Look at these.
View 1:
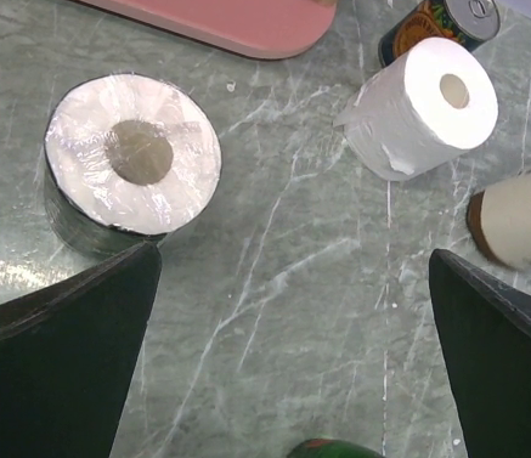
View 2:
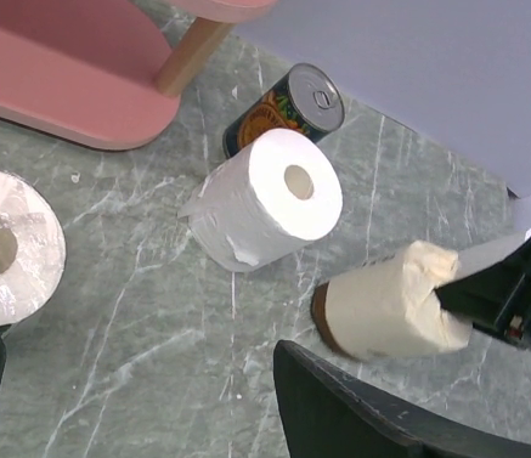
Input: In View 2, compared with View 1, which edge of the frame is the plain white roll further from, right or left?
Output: right
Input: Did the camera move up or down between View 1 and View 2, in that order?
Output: up
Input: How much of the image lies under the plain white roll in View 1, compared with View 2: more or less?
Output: more
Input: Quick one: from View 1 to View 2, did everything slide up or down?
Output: down
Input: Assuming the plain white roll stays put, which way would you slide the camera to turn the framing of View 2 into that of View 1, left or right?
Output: left
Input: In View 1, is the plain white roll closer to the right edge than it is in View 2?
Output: yes
